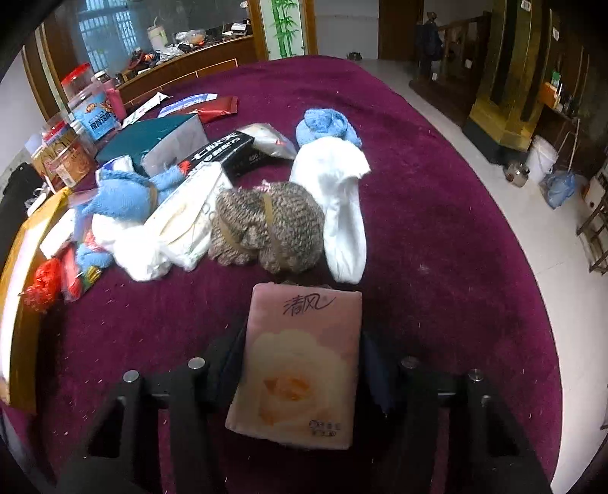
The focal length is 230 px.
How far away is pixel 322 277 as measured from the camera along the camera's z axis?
142 millimetres

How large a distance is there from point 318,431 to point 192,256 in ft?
0.413

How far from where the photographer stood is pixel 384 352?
0.085 meters

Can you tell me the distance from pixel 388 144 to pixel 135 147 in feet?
0.865

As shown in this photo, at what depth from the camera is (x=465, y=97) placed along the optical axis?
1572 millimetres

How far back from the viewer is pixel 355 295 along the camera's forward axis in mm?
111

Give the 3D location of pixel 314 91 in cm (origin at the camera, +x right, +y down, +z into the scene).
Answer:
(2.0, -26.8, 31.2)

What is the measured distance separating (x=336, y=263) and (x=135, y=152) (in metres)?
0.216

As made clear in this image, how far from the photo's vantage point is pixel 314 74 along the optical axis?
0.372 metres

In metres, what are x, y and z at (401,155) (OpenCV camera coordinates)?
(0.097, -0.098, 0.200)

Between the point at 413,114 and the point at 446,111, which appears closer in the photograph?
the point at 413,114

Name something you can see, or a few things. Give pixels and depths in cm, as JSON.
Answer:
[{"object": "pink tissue pack", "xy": [300, 365], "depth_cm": 9.3}, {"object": "white sock", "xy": [342, 213], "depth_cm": 11.2}, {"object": "black carton", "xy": [224, 152], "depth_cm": 16.5}]

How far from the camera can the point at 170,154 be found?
19.2 centimetres

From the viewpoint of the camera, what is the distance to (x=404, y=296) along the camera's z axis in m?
0.130

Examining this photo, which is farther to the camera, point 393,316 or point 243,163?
point 243,163

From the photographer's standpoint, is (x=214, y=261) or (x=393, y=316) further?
(x=214, y=261)

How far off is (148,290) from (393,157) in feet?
0.797

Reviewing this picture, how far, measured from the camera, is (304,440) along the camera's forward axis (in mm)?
75
